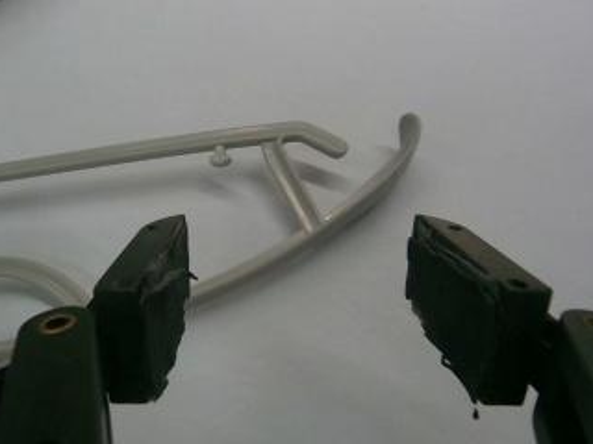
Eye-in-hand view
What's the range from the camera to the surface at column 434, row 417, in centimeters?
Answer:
15.5cm
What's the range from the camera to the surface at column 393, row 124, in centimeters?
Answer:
23.0cm
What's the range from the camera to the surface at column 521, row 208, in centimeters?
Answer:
19.9cm
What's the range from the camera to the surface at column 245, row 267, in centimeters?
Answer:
18.7cm
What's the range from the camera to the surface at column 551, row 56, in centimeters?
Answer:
25.1cm
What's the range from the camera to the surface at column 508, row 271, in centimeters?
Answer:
7.7cm
